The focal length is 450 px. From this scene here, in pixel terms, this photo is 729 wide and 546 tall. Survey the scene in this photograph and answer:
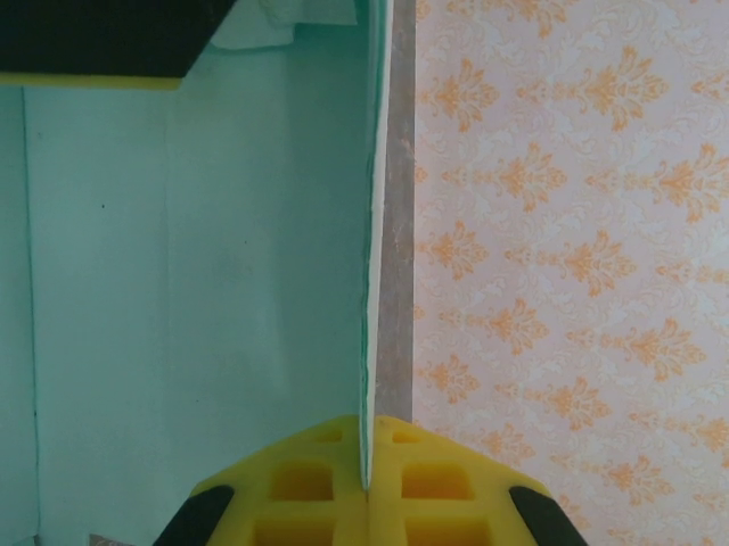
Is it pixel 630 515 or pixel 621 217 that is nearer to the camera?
pixel 621 217

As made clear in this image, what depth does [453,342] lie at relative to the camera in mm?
466

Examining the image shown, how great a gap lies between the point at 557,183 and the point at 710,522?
1.147 ft

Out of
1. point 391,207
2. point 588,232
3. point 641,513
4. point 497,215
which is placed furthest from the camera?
point 641,513

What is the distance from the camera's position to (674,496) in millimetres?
420

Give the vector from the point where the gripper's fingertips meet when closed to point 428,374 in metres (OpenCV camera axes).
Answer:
(0.065, 0.081, 0.396)

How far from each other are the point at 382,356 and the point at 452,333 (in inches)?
4.45

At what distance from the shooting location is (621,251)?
1.233ft

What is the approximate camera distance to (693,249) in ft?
1.163

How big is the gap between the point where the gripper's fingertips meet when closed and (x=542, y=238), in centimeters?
34.9

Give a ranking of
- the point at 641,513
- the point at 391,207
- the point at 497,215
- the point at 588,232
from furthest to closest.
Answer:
the point at 641,513 → the point at 497,215 → the point at 588,232 → the point at 391,207

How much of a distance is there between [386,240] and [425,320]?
0.141 metres

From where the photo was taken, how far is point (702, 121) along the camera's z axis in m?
0.328

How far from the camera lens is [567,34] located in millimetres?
345

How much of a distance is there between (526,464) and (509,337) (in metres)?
0.150

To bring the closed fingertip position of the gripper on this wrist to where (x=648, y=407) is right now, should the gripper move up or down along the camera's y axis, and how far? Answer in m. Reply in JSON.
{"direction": "down", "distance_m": 0.092}

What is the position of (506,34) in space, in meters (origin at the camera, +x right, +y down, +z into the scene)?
(0.112, -0.192, 0.361)

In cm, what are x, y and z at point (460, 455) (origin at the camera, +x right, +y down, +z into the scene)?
(1.6, 3.2, 7.6)

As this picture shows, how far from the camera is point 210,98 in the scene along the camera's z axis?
0.361 ft

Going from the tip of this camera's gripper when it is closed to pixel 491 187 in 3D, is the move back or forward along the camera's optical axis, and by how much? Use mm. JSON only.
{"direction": "forward", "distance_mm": 310}

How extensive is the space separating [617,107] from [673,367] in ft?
0.752

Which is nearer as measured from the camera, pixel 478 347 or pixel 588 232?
pixel 588 232

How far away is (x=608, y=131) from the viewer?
1.160 feet

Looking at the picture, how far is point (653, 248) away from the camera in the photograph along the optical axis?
366 millimetres

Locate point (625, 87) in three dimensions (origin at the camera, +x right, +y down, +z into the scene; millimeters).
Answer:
(198, -141, 340)

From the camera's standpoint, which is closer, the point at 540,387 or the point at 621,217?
the point at 621,217

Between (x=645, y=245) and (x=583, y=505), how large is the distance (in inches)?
11.18
